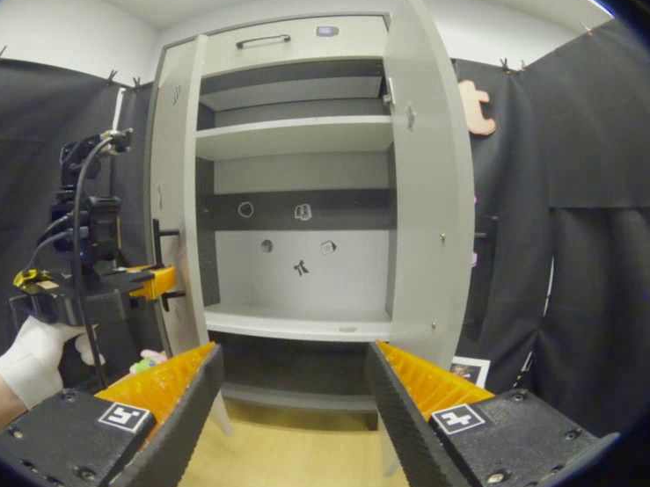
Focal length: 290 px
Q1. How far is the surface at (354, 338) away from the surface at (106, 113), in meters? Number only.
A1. 1.412

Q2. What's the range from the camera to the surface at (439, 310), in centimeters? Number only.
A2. 25.8

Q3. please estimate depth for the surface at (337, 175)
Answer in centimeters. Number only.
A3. 76.7

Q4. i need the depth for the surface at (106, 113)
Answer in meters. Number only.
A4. 0.872

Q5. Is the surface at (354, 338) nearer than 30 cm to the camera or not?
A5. nope

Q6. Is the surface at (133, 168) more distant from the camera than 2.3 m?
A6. nope

